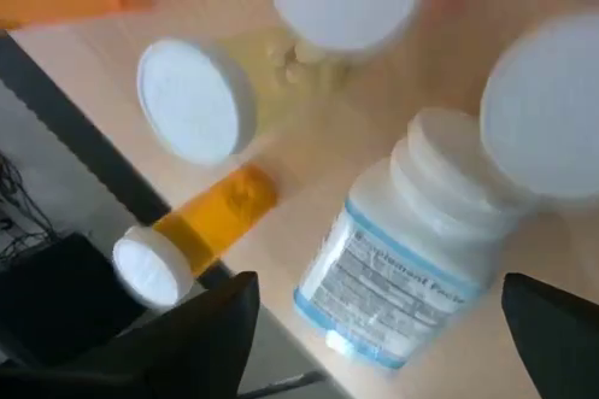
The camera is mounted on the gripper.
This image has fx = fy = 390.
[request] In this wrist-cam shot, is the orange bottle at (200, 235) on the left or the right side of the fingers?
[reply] It's left for the orange bottle at (200, 235).
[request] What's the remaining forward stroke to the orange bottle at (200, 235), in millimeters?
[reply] 28 mm from the fingertips.
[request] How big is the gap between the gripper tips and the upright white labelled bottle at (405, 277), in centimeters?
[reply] It's 1.3 cm.
